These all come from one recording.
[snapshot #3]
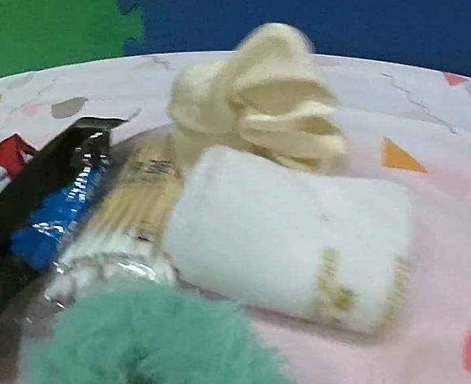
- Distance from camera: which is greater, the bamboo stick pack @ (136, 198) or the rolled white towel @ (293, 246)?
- the bamboo stick pack
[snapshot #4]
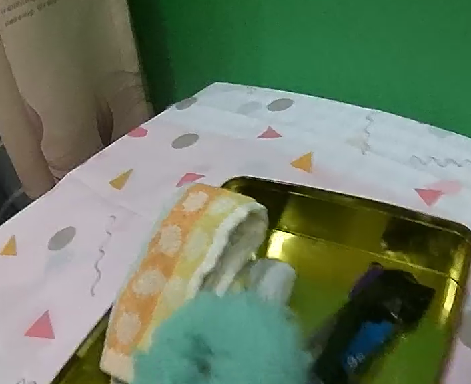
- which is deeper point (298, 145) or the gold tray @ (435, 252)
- point (298, 145)
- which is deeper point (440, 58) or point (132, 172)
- point (132, 172)
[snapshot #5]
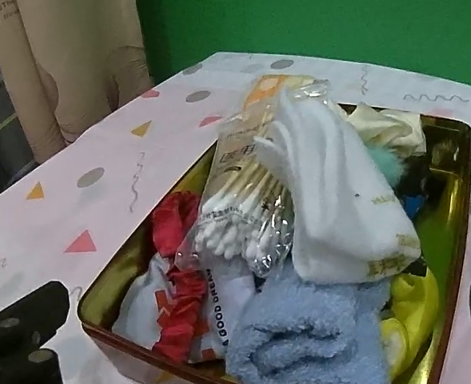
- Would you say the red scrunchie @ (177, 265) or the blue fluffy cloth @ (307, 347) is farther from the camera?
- the red scrunchie
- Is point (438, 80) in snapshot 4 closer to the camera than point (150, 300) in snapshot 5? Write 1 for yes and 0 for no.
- 0
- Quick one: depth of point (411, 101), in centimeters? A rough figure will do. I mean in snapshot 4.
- 41 centimetres
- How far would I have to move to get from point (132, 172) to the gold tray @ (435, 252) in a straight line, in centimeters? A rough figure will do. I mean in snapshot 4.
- 32 centimetres
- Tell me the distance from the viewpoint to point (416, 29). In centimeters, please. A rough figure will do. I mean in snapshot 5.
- 43 centimetres
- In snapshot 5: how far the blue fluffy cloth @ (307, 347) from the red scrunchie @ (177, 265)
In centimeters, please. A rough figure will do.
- 10 centimetres
